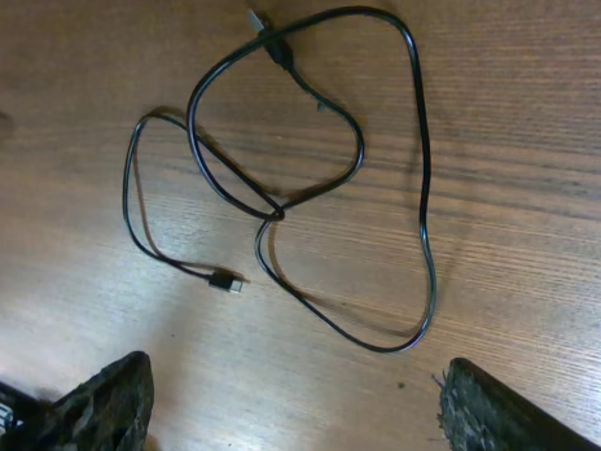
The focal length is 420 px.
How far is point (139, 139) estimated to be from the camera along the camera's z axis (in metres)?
0.29

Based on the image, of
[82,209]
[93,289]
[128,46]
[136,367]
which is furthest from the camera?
[93,289]

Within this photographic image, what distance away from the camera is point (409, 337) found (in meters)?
0.25

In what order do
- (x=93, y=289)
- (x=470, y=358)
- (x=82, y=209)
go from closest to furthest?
(x=470, y=358) → (x=82, y=209) → (x=93, y=289)

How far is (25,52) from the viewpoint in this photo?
30.9 cm

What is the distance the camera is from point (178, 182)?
0.29 metres

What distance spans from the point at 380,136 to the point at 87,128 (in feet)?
0.72

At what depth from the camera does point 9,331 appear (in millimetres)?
494

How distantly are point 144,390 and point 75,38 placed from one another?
0.909 ft

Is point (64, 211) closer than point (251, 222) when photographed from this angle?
No

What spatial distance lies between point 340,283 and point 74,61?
237 millimetres

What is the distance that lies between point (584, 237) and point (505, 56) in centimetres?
8.8

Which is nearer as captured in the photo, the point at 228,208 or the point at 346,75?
the point at 346,75

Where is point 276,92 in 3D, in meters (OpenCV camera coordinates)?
(-0.013, -0.073, 0.229)

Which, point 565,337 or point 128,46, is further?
point 128,46

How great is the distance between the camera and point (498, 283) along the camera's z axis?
21.2cm

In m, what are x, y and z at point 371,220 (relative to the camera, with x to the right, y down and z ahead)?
(0.039, -0.002, 0.231)

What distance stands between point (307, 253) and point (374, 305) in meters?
0.05

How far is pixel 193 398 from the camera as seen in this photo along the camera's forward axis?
372 mm

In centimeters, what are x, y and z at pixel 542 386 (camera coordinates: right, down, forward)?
(12.8, 8.5, 22.1)

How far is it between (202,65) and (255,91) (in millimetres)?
38

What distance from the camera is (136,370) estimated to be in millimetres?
86

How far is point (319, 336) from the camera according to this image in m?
0.28
